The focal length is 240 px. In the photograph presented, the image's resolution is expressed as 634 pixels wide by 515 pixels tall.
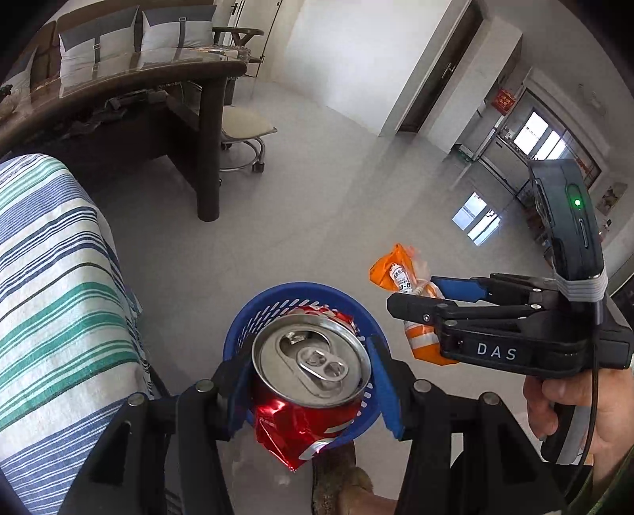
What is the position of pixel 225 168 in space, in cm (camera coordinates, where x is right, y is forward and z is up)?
(-31.3, 77.7, 37.8)

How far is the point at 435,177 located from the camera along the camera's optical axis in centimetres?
166.7

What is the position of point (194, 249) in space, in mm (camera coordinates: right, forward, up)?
(-332, 626, 70)

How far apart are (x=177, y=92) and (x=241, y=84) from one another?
161.1 centimetres

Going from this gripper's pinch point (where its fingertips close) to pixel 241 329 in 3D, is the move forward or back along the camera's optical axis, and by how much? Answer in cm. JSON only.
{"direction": "forward", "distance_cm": 19.5}

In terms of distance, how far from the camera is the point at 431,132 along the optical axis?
2400 millimetres

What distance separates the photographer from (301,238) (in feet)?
2.565

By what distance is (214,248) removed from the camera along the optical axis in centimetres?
65.1

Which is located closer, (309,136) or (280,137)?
(280,137)

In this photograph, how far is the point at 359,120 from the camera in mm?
1778

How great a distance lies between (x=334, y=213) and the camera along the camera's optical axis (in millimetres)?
917

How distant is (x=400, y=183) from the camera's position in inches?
51.71

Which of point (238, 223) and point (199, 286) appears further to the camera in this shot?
point (238, 223)

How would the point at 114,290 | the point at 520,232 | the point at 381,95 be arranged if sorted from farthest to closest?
the point at 520,232 → the point at 381,95 → the point at 114,290

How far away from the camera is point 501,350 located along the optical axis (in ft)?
0.255

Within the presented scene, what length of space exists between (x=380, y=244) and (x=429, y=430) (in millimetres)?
896

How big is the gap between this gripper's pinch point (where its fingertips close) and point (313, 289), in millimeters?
255

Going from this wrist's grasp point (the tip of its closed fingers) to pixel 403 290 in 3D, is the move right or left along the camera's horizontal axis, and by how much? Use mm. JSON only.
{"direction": "right", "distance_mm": 69}

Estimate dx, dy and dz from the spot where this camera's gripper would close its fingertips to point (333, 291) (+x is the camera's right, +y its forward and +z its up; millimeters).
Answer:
(34, 261, 6)

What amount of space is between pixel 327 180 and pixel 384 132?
48.43 inches

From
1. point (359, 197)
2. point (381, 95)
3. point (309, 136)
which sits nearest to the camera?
point (359, 197)

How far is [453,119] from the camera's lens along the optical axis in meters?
2.123

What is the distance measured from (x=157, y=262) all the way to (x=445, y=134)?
10.432 feet

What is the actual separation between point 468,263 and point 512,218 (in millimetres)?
2171

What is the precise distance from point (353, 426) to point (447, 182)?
2061 millimetres

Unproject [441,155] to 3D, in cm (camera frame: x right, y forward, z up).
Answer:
(149.2, 229.5, 138.2)

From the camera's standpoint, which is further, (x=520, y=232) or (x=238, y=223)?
(x=520, y=232)
